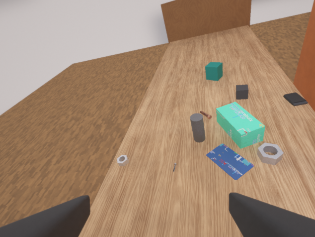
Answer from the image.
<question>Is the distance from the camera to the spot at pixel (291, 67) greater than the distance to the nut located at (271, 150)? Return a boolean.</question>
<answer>True</answer>
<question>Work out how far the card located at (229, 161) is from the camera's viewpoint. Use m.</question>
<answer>0.372 metres.</answer>
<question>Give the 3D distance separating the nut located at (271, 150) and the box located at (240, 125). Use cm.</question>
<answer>7.9 centimetres.</answer>
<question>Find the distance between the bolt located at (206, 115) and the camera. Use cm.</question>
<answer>49.8 centimetres.</answer>
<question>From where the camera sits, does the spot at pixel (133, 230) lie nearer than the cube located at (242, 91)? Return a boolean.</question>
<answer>True</answer>
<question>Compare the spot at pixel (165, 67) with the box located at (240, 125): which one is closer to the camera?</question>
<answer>The box located at (240, 125).</answer>
